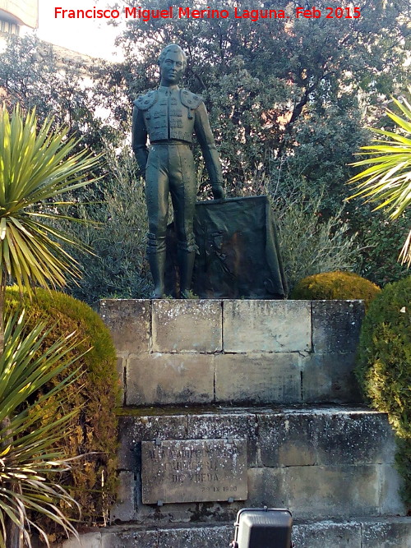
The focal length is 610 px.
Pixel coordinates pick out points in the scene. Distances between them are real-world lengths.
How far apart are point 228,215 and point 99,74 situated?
869 centimetres

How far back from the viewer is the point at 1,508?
322 centimetres

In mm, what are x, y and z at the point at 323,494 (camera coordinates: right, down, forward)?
(887, 1656, 4570)

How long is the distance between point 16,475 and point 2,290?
1.09 meters

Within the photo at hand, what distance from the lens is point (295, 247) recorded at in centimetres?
1052

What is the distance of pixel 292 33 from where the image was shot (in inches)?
514

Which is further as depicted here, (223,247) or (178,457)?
(223,247)

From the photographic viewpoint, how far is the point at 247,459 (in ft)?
14.7

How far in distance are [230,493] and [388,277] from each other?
7975 mm

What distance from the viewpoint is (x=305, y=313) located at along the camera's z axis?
17.9 ft

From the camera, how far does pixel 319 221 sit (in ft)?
40.8

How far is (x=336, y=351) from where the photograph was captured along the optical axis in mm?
5477

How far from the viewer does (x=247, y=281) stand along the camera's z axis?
6102 mm

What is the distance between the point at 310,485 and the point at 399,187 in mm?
2375

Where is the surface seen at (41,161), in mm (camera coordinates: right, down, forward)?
(-982, -674, 3639)

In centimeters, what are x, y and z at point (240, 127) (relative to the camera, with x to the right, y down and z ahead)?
(73, -304, 1262)

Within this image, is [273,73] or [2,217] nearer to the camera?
[2,217]

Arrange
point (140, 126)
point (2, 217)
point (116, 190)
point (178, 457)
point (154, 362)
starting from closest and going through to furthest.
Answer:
point (2, 217), point (178, 457), point (154, 362), point (140, 126), point (116, 190)

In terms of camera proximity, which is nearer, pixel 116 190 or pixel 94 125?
pixel 116 190

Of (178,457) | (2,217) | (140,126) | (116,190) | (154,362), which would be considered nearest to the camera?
(2,217)

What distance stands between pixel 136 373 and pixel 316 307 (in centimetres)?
171

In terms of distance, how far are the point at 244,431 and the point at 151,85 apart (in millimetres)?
10187

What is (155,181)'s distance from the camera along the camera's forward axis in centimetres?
581
